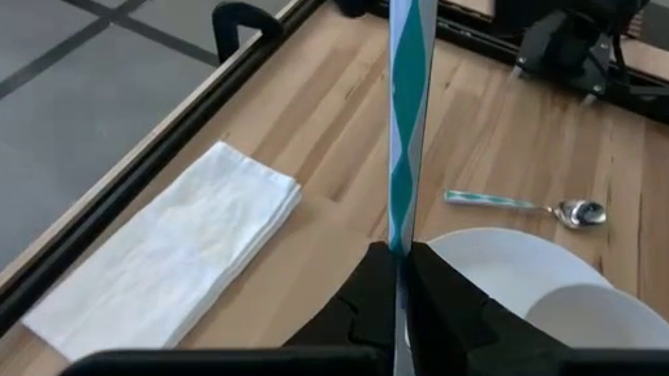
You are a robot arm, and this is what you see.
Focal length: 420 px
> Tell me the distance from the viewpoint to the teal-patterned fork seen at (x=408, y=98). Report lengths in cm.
I'd estimate 8 cm.
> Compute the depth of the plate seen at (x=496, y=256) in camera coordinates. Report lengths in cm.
The depth is 41 cm.
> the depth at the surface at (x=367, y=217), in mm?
It's 445 mm away.
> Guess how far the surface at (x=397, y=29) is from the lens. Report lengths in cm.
8 cm.
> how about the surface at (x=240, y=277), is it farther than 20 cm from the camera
yes
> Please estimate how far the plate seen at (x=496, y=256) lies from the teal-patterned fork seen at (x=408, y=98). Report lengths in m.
Estimated: 0.38 m.
